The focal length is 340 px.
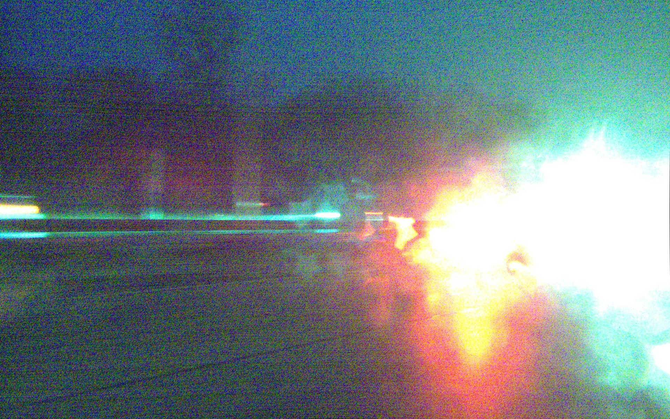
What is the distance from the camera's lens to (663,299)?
20.4ft

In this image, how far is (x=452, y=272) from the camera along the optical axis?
7576 millimetres

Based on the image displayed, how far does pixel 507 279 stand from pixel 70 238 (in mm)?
9248

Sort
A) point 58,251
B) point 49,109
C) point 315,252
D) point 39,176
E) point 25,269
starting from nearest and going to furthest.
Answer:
1. point 25,269
2. point 58,251
3. point 315,252
4. point 39,176
5. point 49,109

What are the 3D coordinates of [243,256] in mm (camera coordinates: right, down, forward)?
(-2370, 1060, 8621)

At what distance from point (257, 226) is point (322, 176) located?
24.8 m

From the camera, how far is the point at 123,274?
23.3ft

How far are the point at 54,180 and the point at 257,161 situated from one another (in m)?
16.4

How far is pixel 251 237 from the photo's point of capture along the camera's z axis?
29.0 feet

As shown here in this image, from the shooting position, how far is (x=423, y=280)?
23.8 ft

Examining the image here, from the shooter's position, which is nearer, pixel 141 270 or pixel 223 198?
pixel 141 270

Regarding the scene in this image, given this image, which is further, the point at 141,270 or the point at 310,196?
the point at 310,196

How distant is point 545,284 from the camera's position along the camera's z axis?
7199mm

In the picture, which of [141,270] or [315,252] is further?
[315,252]

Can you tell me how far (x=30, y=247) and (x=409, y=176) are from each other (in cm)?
4703

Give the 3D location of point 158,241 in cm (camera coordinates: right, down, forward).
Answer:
(-401, 64, 772)

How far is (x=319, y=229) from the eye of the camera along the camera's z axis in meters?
9.94

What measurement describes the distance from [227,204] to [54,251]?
61.8ft

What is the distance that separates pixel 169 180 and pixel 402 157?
947 inches

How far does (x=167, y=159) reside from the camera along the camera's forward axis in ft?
89.5

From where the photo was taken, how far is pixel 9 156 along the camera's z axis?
20.1 metres

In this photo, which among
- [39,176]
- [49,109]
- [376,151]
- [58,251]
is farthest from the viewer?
[376,151]

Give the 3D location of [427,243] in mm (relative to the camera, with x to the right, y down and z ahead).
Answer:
(2025, 678, 7740)
